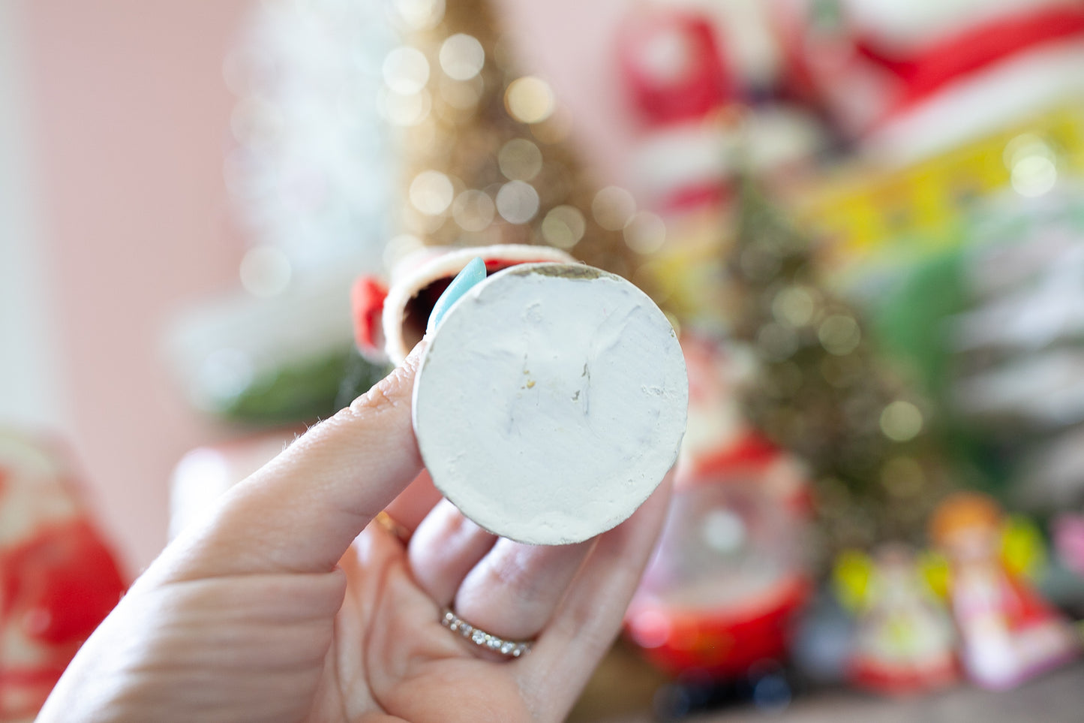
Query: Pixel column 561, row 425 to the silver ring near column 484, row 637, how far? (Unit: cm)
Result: About 6.2 centimetres.
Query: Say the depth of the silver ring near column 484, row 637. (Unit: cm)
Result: About 19.3 centimetres.
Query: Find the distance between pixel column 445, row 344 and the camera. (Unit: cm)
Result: About 14.8 centimetres.
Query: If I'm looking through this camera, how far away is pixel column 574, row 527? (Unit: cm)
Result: About 15.2 centimetres.
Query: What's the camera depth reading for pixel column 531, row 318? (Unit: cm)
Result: About 15.1 centimetres.
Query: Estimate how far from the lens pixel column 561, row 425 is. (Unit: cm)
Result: About 15.3 centimetres.
